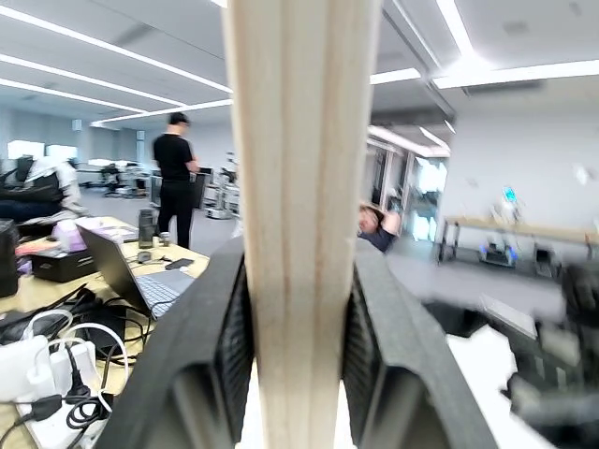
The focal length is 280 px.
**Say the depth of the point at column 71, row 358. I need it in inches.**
Maybe 18.0 in.

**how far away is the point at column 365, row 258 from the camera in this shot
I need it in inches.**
Approximately 2.9 in.

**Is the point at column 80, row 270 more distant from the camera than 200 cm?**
no

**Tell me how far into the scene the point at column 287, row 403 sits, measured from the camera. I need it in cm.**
I'd estimate 8.4 cm.

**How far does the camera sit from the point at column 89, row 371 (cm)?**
Maybe 46.3 cm.

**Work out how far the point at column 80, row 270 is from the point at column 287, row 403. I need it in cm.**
Estimated: 117.6 cm.

